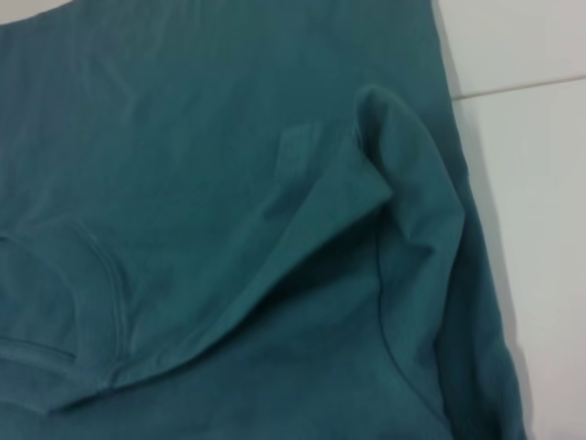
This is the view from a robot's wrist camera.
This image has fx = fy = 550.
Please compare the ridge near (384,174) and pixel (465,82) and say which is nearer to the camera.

The ridge near (384,174) is closer.

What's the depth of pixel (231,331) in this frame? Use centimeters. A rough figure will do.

Estimated at 26 centimeters.

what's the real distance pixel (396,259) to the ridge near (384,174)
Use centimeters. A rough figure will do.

It's about 4 centimeters.

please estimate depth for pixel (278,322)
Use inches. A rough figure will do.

Around 10 inches.

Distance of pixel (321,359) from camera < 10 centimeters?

No

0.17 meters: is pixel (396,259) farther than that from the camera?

Yes

